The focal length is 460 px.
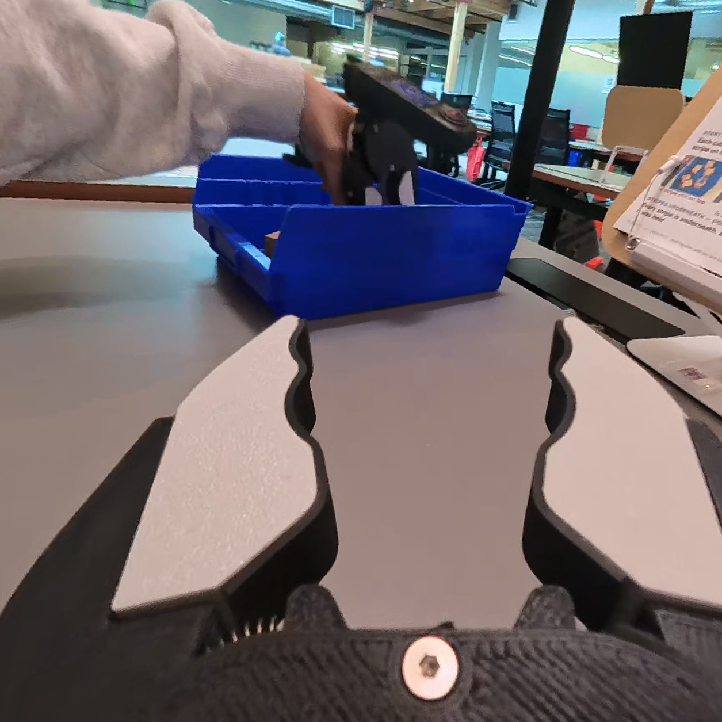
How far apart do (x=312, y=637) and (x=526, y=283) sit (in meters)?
0.57

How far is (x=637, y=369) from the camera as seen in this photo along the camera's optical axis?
0.09 meters

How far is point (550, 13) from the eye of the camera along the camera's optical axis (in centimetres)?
75.0

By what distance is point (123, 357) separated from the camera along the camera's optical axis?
0.34m

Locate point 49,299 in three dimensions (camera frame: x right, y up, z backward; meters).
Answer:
(-0.241, 0.051, -0.409)

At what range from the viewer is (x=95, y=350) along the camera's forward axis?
348mm

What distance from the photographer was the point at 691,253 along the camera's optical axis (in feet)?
1.04

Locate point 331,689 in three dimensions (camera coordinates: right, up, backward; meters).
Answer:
(-0.002, -0.034, -0.051)

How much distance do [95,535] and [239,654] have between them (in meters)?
0.03

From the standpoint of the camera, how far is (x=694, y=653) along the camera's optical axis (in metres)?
0.05

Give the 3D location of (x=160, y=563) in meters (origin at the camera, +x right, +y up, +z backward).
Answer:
(-0.027, -0.028, -0.070)

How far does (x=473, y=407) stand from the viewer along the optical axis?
1.046 feet

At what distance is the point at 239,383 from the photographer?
0.339ft

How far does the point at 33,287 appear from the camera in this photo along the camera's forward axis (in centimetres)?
42.6
